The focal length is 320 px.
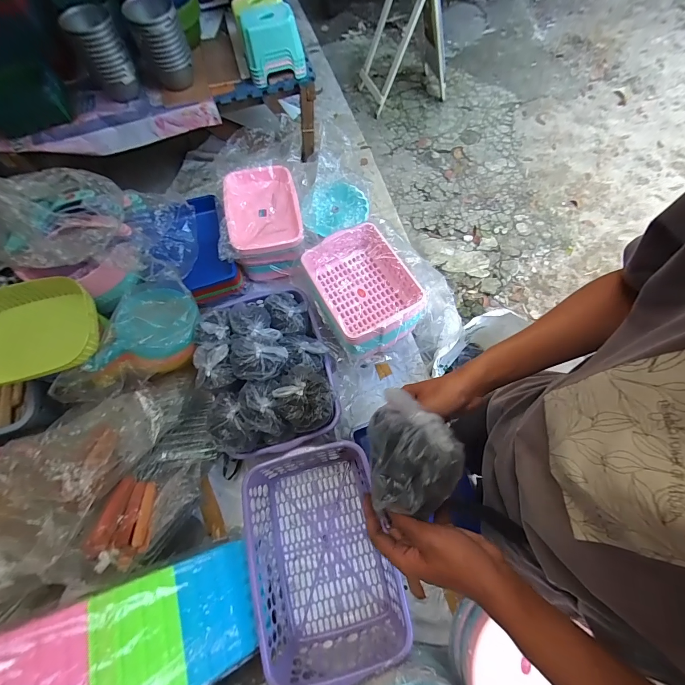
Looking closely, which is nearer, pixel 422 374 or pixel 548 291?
pixel 422 374

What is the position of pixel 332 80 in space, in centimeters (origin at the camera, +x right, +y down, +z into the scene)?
(-5.7, -156.4, 193.6)

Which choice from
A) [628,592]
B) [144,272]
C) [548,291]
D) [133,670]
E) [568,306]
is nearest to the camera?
[628,592]

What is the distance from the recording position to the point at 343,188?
1072 mm

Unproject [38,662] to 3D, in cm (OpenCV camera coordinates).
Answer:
(-45.3, 47.7, 48.4)

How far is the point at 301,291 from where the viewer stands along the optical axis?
3.141 ft

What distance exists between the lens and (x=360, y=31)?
207.5cm

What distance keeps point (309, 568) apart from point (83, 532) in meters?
0.510

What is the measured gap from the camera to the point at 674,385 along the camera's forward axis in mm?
241

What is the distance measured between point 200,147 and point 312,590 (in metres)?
2.069

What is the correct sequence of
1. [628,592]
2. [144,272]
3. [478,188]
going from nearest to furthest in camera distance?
1. [628,592]
2. [144,272]
3. [478,188]

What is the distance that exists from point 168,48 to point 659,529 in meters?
1.846

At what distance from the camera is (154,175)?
5.951 feet

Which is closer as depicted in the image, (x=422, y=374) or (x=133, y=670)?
(x=133, y=670)

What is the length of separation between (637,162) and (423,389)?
90.22 inches

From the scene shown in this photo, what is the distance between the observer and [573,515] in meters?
0.330

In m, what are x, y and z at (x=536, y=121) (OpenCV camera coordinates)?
(1.175, -1.333, 1.960)

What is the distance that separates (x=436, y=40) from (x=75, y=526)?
2.441 metres

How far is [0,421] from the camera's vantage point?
0.882 meters

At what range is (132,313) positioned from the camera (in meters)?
0.837

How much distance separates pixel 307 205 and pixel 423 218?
906 mm

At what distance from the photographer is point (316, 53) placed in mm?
1977

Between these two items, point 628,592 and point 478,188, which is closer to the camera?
point 628,592
